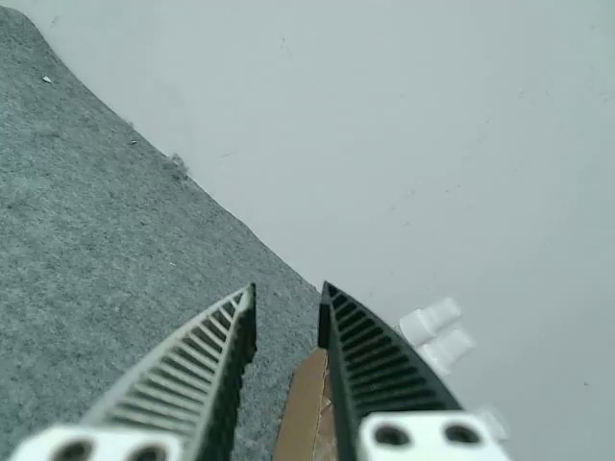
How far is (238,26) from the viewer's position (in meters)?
0.423

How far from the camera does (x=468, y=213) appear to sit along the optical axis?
1.465 ft

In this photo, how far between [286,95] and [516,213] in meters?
0.258

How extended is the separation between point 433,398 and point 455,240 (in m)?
0.398

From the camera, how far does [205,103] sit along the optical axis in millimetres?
454

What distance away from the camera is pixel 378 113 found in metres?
0.428

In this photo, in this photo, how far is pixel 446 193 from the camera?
44.3cm

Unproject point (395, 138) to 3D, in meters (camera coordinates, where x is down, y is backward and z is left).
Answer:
(-0.090, -0.433, -0.093)

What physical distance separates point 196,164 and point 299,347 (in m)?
0.224

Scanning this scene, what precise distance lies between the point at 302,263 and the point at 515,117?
0.863 ft

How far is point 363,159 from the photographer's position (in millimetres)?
447

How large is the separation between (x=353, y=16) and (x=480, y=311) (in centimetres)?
33.5

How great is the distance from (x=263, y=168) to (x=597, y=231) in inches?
13.41

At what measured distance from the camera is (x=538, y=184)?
42.5 centimetres

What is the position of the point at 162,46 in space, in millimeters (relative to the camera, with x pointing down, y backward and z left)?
(-183, -440, 139)

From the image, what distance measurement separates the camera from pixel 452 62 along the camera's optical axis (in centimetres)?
40.0

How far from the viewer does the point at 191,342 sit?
0.329 feet

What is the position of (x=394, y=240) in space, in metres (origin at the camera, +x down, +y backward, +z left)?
(0.012, -0.475, -0.100)
